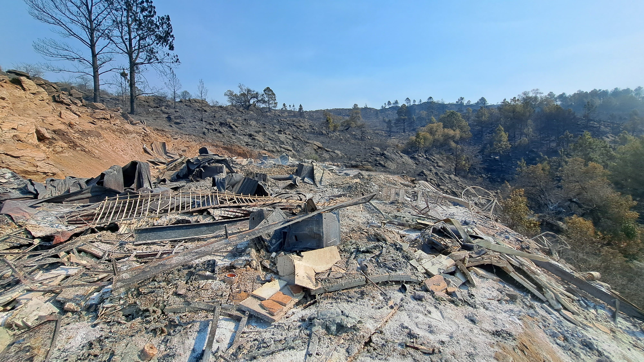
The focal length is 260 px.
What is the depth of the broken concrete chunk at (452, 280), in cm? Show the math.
Opposite edges: (443, 276), (463, 282)
Physical span ≈ 32.4 cm
Apparent span = sqrt((463 - 443)^2 + (282 - 276)^2) = 21 px
Distance from the camera = focal length * physical span / apparent span = 260 * 32.4 / 21 = 401.1 cm
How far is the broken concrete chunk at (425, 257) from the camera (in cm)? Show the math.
Opposite edges: (414, 253), (430, 259)
Physical span ≈ 31.8 cm
Apparent span = sqrt((430 - 414)^2 + (259 - 253)^2) = 17 px
Distance from the camera = focal length * physical span / apparent span = 260 * 31.8 / 17 = 486.4 cm
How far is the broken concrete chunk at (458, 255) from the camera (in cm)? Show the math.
Opposite edges: (448, 256), (468, 253)
Physical span ≈ 36.2 cm
Apparent span = sqrt((468 - 448)^2 + (256 - 253)^2) = 20 px
Distance from the camera = focal length * physical span / apparent span = 260 * 36.2 / 20 = 470.6 cm
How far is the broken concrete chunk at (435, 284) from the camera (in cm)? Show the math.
Opposite edges: (426, 288), (444, 279)
Physical span ≈ 29.2 cm
Apparent span = sqrt((444 - 426)^2 + (288 - 279)^2) = 20 px
Distance from the camera = focal length * physical span / apparent span = 260 * 29.2 / 20 = 379.6 cm
